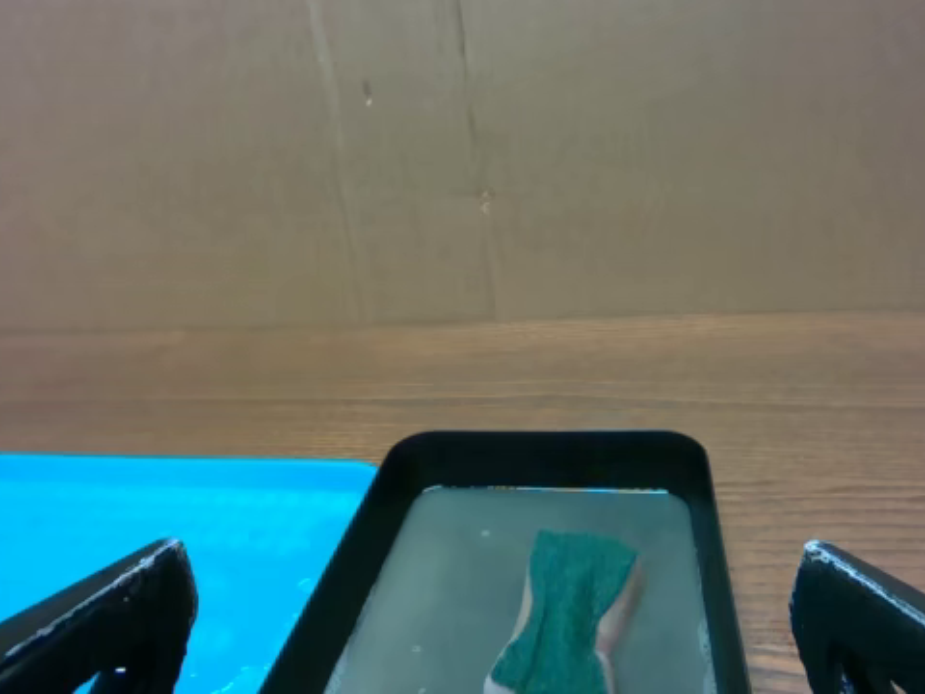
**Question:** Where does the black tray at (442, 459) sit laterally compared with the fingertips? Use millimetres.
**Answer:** 32 millimetres to the left

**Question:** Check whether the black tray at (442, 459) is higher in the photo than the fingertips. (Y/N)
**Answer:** Y

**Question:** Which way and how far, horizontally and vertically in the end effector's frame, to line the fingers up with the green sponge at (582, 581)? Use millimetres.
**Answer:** 43 millimetres to the right and 151 millimetres down

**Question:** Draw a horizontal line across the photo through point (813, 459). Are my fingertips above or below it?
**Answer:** below

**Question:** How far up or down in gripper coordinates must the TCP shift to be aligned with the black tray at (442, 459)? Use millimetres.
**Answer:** 162 millimetres down

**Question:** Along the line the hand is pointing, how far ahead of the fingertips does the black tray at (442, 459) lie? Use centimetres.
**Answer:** 26.2 centimetres

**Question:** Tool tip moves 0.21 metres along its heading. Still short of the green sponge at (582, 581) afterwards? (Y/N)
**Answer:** N

